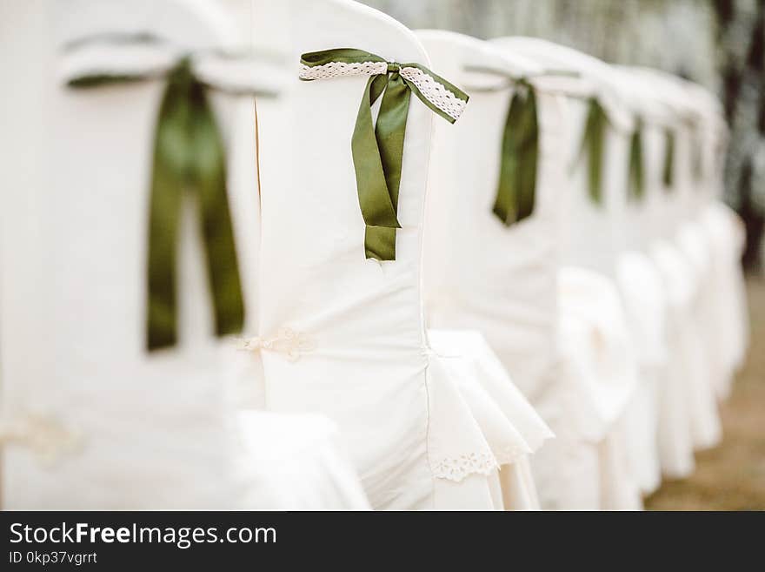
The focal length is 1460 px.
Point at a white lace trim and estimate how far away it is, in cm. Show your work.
Pixel: (405, 72)
Edge pixels: (302, 65), (466, 102)
Apparent size = √((466 - 302)² + (102 - 65)²) = 168 px
Actual size ≈ 23.6 cm
Distance = focal length · actual size / apparent size = 1460 · 23.6 / 168 = 205.1 cm
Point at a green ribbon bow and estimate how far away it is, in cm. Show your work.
Pixel: (176, 177)
Edge pixels: (173, 67), (217, 333)
Apparent size = √((217 - 173)² + (333 - 67)²) = 270 px
Actual size ≈ 28.6 cm
Distance = focal length · actual size / apparent size = 1460 · 28.6 / 270 = 154.7 cm
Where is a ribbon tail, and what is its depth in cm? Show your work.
Pixel: (164, 218)
Edge pixels: (156, 348), (172, 82)
Apparent size = √((172 - 156)² + (348 - 82)²) = 266 px
Actual size ≈ 28.2 cm
Distance = focal length · actual size / apparent size = 1460 · 28.2 / 266 = 154.8 cm
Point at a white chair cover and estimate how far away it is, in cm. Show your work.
Pixel: (499, 253)
Edge pixels: (457, 34), (551, 504)
Apparent size = √((551 - 457)² + (504 - 34)²) = 479 px
Actual size ≈ 86.6 cm
Distance = focal length · actual size / apparent size = 1460 · 86.6 / 479 = 264.0 cm
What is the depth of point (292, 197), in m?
2.097
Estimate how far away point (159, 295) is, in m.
1.550
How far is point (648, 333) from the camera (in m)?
3.484
